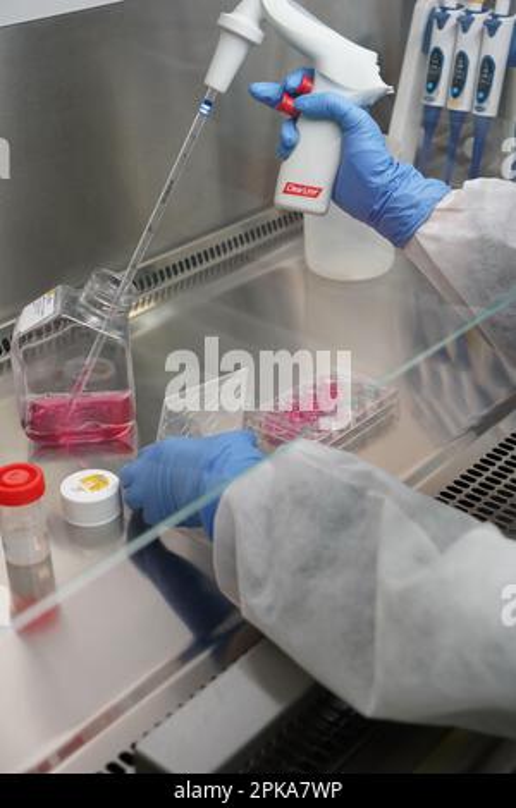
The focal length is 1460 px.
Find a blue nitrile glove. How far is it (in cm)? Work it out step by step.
Location: (362, 164)
Endpoints: (282, 85), (422, 224)
Size in pixels = √((422 - 282)² + (224 - 85)²) = 197 px
Physical size ≈ 16.0 cm
Depth = focal length × physical size / size in pixels = 1460 × 16.0 / 197 = 118.6 cm
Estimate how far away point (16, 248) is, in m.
1.19
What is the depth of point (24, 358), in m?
1.13
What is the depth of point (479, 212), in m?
1.16
